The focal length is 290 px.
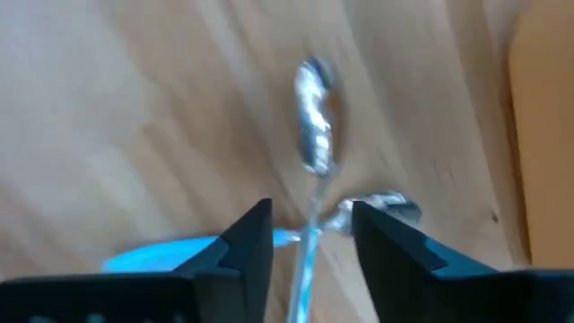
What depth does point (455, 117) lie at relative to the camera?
0.474ft

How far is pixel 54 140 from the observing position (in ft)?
0.409

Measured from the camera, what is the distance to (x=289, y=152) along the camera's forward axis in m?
0.140

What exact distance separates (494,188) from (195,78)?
166mm

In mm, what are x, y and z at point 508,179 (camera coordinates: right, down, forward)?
(119, 10, 159)

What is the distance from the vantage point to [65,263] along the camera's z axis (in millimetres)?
142

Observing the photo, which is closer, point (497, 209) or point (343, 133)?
point (343, 133)

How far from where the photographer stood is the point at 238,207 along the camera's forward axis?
14.5 cm

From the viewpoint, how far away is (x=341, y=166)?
0.476 feet

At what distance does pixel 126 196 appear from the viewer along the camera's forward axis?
136mm

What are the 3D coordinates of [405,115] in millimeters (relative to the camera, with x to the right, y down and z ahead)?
(55, -23, 141)

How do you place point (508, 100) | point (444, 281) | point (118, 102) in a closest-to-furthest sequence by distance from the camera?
point (444, 281), point (118, 102), point (508, 100)

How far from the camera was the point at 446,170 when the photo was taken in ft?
0.502

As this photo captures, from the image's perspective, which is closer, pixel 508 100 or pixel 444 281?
pixel 444 281

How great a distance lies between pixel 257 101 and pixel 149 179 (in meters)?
0.062

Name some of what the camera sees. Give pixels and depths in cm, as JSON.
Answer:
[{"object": "light blue handle", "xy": [161, 254], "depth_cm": 14.4}]

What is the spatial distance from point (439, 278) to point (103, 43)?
14.0cm

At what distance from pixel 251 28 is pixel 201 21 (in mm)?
20
